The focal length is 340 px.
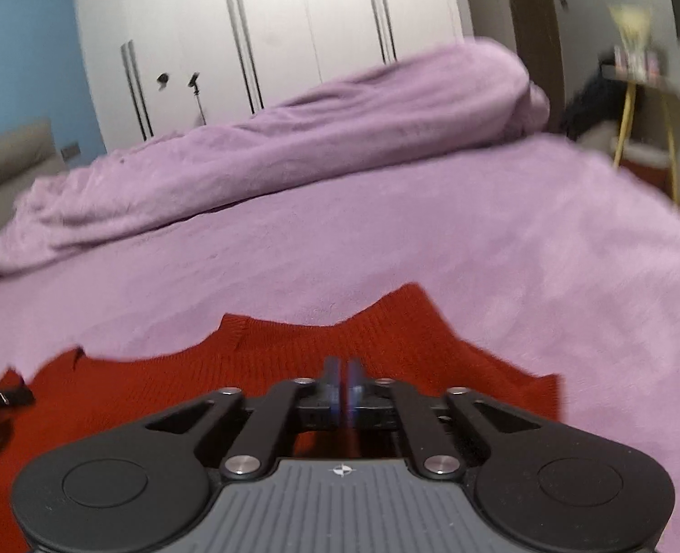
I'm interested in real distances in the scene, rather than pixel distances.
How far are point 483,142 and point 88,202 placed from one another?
0.808 m

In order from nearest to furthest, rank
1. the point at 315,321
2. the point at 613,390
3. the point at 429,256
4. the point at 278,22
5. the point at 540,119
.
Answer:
the point at 613,390 → the point at 315,321 → the point at 429,256 → the point at 540,119 → the point at 278,22

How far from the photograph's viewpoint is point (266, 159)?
19.76 inches

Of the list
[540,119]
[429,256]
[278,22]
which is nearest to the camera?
[429,256]

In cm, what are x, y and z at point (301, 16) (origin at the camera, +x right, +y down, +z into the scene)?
(-21.0, -142.1, 144.1)

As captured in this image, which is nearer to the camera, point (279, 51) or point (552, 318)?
point (552, 318)

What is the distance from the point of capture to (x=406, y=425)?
7.0 centimetres

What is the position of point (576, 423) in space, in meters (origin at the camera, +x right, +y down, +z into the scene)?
(0.111, 0.068, 0.119)

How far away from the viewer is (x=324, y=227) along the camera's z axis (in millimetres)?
365

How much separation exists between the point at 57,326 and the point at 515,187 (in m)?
0.588

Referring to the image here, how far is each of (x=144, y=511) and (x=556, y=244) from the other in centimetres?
29.4

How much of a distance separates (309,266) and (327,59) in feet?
5.699

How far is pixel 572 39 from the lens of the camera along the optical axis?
1576mm

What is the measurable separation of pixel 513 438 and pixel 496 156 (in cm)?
51.5

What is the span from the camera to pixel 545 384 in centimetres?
12.7

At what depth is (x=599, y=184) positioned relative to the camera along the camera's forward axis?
1.057 feet

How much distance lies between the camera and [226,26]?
146.7 cm

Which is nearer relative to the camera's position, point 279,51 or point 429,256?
point 429,256

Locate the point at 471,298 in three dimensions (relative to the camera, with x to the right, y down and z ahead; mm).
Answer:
(86, 14, 211)

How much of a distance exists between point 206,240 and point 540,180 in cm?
42.9

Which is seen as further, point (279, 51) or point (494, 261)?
point (279, 51)

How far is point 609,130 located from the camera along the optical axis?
1.300 metres

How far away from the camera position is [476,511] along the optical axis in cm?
4.2
